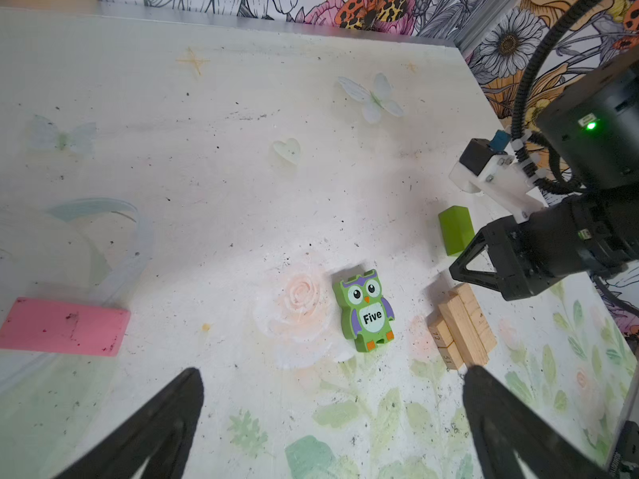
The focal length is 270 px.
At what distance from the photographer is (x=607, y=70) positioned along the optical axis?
0.151 m

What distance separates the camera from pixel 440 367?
1.013 ft

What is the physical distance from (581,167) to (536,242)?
0.072m

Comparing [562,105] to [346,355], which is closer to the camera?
[562,105]

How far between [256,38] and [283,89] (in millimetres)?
76

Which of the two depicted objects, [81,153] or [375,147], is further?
[375,147]

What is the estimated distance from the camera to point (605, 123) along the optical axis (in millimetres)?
147

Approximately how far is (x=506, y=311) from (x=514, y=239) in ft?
0.686

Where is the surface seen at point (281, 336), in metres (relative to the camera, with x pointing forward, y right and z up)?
(0.252, -0.034, -0.083)

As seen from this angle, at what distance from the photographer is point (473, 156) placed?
262 millimetres

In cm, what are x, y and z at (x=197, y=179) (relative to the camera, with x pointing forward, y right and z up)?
(26.7, -11.6, 5.5)

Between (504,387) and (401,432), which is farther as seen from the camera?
(401,432)

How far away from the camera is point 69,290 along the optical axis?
0.207 metres

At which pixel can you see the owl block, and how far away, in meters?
(366, 315), 0.271 meters

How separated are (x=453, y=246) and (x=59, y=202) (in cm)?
41.0

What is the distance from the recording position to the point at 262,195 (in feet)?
0.943

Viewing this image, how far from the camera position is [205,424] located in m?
0.213

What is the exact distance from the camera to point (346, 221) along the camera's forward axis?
31.9 centimetres
